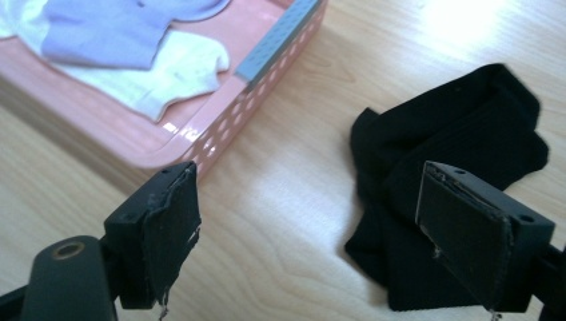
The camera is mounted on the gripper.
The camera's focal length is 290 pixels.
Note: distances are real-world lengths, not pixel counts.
d(the spot at [422, 122], the spot at [403, 135]): 16 millimeters.
nearest to cam (the spot at [330, 111]|the spot at [397, 115]): The spot at [397, 115].
estimated depth of the spot at [155, 288]: 68 millimeters.
viewer distance to the spot at [422, 122]: 197 millimeters.
